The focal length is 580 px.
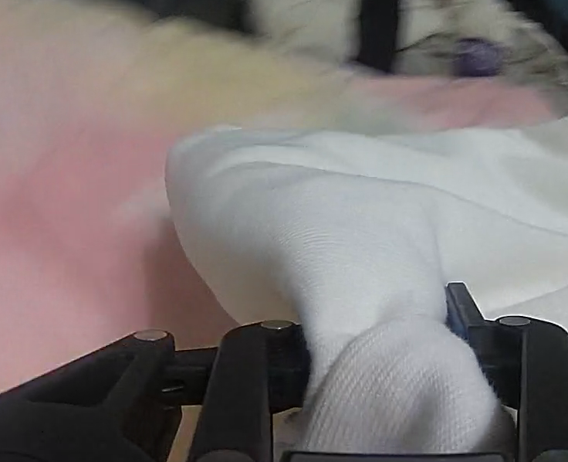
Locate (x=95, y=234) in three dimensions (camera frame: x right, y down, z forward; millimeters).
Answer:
(-142, 5, 426)

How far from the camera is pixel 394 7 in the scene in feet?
4.039

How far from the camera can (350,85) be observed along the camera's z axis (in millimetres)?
695

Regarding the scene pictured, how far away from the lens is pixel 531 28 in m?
1.314

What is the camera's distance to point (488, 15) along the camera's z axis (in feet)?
4.030

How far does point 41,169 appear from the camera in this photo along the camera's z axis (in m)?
0.453

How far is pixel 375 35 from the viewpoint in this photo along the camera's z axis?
1189 millimetres

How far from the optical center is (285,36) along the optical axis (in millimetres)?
1146

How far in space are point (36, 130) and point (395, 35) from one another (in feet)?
3.013

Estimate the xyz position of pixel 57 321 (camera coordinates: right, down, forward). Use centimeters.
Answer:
(-14.7, 6.0, 35.8)

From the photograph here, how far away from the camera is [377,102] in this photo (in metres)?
0.689

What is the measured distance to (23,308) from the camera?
1.165 ft

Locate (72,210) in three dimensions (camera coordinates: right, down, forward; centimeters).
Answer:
(-16.4, -1.2, 43.4)
